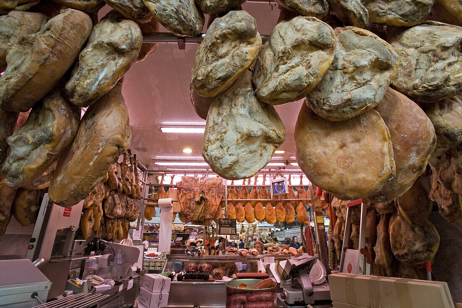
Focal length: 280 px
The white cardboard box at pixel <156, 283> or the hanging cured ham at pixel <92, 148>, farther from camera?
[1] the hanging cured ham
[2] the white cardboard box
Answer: [2]
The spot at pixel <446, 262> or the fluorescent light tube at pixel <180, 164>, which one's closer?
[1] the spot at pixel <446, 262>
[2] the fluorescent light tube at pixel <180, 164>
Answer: [1]
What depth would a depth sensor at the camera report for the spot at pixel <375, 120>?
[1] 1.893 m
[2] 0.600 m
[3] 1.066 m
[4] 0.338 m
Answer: [3]
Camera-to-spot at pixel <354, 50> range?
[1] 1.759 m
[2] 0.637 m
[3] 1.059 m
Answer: [3]
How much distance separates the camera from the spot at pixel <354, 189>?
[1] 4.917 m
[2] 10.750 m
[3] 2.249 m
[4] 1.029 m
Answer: [4]
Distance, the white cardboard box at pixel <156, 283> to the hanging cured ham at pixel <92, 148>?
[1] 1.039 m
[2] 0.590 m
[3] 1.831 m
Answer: [3]
